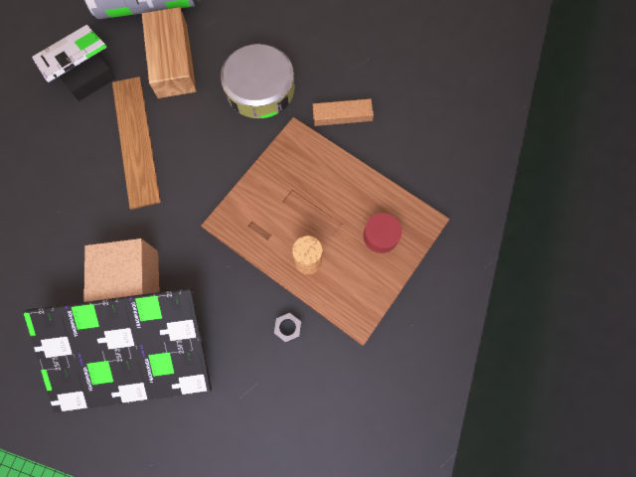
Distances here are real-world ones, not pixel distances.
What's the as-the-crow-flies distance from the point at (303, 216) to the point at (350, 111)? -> 139 millimeters
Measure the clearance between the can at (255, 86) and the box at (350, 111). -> 28 millimeters
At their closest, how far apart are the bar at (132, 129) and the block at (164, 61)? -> 17 millimeters
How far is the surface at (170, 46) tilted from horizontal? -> 0°
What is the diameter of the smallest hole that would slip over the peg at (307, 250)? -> 29 millimeters
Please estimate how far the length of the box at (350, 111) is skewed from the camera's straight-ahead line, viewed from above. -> 84°
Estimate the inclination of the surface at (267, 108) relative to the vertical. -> 1°
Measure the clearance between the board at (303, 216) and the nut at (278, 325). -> 18 millimeters
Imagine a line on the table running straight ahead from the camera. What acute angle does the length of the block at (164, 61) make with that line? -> 12°
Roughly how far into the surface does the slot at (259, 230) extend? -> 5 millimeters
